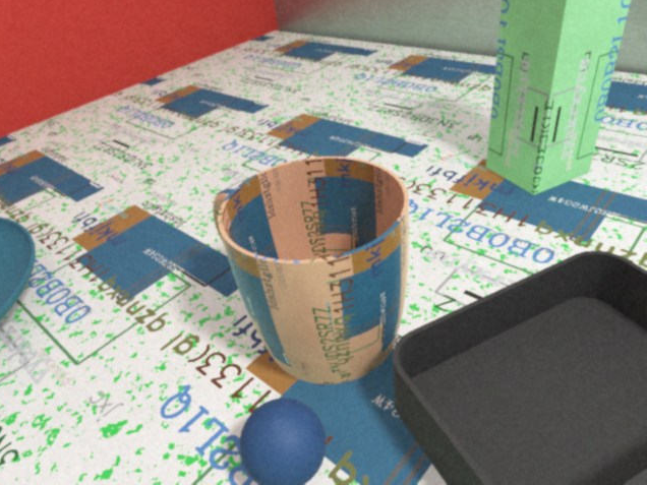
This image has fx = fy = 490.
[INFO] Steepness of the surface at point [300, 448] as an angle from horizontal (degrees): 50°
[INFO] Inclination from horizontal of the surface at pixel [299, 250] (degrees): 84°
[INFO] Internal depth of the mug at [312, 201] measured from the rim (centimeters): 9.2 cm
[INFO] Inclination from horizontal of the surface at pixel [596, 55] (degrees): 90°
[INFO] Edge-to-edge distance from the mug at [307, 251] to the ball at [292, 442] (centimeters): 2.4 cm
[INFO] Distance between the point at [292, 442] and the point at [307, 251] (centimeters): 13.6 cm
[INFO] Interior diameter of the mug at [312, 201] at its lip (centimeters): 9.2 cm
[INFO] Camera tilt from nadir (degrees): 53°
